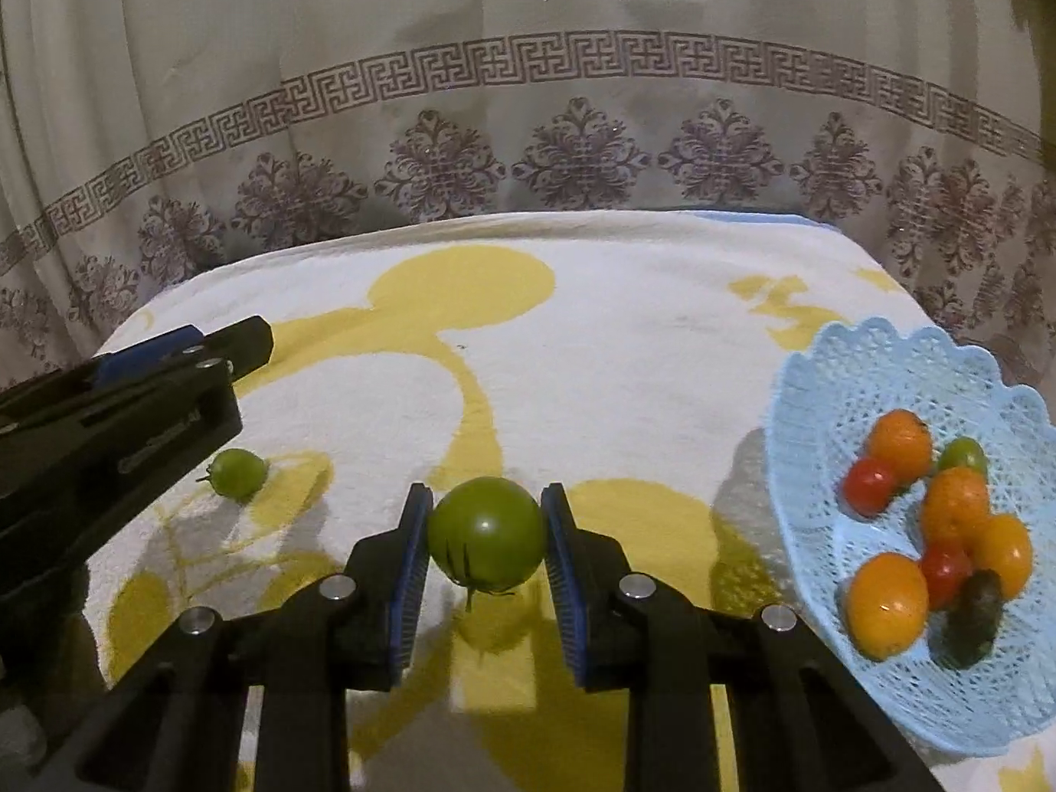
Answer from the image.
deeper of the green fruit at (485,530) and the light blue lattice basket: The light blue lattice basket
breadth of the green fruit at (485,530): 2.8 cm
